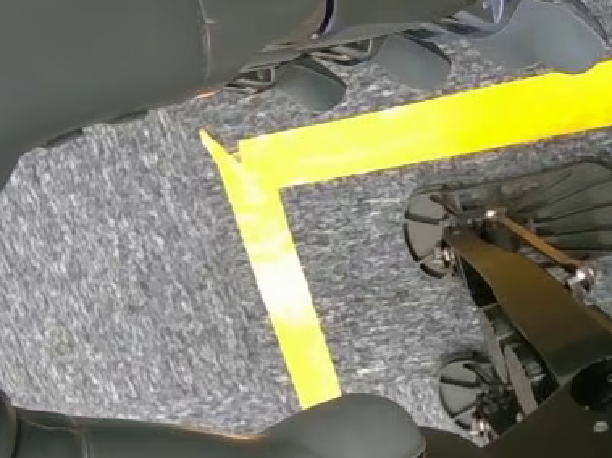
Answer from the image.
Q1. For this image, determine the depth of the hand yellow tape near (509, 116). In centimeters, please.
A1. I'd estimate 67.4 cm.

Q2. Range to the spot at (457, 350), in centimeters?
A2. The depth is 80.0 cm.

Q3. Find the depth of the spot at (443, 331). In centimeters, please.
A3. Around 79.7 cm.

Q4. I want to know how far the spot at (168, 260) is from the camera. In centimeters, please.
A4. Roughly 89.8 cm from the viewpoint.

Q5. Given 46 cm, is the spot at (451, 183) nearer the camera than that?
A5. no

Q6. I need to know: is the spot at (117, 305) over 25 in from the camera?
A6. yes

